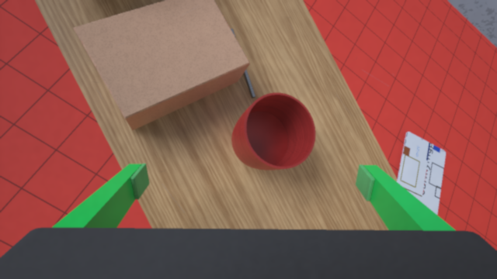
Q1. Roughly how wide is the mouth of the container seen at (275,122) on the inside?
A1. 48 millimetres

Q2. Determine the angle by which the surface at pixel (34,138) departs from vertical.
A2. 90 degrees

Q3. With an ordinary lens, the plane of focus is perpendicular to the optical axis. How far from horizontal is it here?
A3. 20 degrees

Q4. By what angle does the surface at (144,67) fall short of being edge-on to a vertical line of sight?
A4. 90 degrees

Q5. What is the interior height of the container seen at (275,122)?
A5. 36 millimetres

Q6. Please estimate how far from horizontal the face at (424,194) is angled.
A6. 0 degrees

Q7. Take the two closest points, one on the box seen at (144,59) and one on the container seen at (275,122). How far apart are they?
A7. 25 millimetres

